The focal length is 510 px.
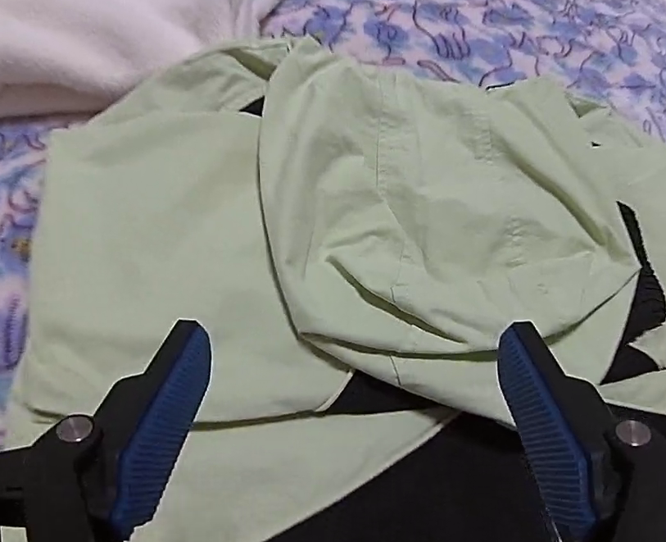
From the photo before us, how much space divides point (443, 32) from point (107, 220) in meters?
0.377

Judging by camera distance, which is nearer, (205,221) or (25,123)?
(205,221)

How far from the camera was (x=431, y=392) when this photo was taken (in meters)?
0.249

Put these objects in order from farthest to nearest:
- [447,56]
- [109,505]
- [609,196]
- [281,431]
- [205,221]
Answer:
[447,56] → [609,196] → [205,221] → [281,431] → [109,505]

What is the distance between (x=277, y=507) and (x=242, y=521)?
0.72 inches

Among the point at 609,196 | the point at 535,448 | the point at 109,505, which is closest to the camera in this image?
the point at 109,505

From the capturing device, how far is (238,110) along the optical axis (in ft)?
1.102

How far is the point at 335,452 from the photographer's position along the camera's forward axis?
0.243m

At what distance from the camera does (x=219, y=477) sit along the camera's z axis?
0.228 meters

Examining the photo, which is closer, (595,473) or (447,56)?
(595,473)

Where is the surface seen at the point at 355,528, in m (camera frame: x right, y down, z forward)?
(0.010, 0.124, 0.221)

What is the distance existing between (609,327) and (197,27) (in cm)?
36.9

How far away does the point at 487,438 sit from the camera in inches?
10.08

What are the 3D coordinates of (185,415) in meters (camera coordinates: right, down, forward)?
(-0.030, 0.030, 0.099)

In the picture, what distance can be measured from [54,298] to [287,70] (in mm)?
219

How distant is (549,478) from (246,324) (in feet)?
0.699

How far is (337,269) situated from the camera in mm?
292

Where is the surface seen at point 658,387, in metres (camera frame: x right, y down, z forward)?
(0.211, 0.084, 0.278)

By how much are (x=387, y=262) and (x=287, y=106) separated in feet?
0.416

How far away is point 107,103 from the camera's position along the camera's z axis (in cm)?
34.7

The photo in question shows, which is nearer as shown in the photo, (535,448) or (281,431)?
(535,448)

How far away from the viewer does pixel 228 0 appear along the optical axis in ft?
1.148

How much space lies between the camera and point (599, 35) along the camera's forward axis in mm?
542
